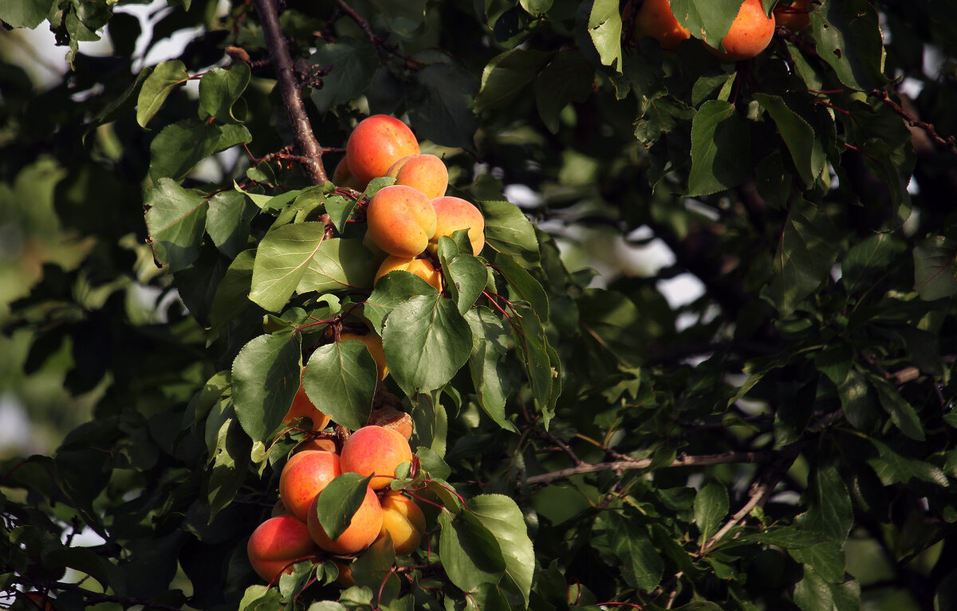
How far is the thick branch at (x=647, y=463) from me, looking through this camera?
1.009 m
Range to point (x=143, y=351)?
1.346 m
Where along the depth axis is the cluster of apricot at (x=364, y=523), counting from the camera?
0.731 m
